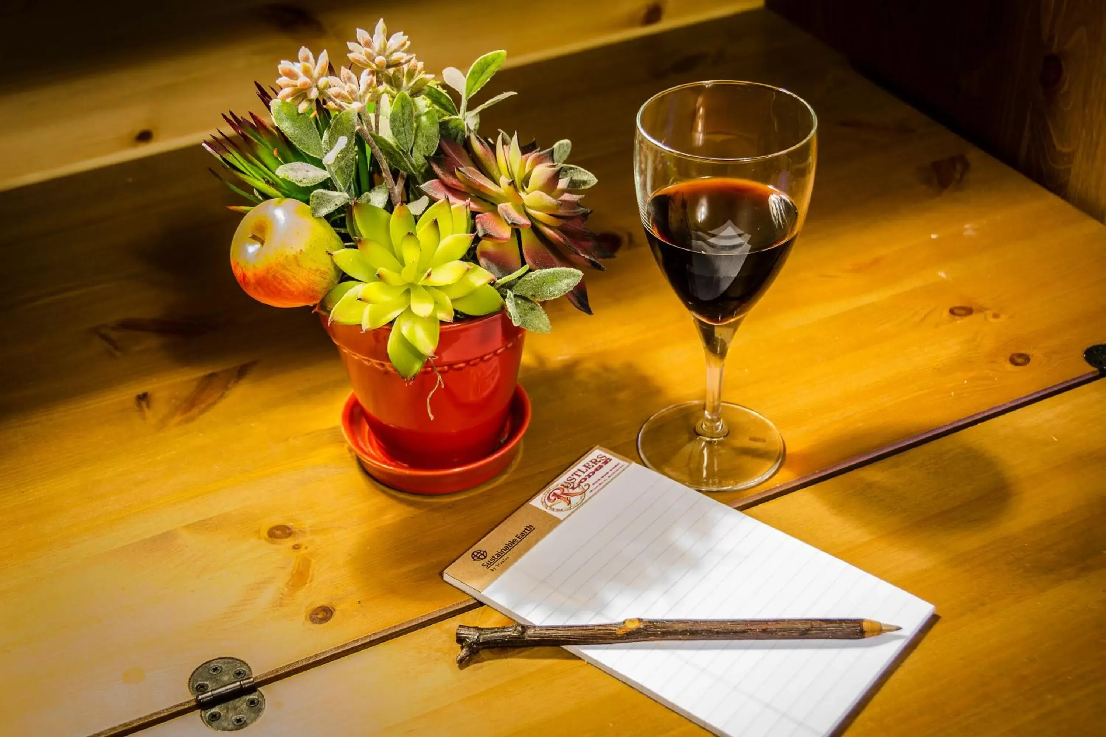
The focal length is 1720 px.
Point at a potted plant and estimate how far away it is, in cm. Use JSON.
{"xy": [409, 245], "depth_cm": 82.1}
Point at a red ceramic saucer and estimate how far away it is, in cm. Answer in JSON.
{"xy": [432, 475], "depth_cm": 90.9}
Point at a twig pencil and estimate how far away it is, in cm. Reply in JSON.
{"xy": [666, 632], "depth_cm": 81.7}
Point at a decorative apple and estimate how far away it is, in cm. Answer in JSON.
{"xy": [284, 254], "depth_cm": 81.9}
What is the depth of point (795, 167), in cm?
85.2
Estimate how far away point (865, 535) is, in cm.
88.1
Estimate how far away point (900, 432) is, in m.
0.947
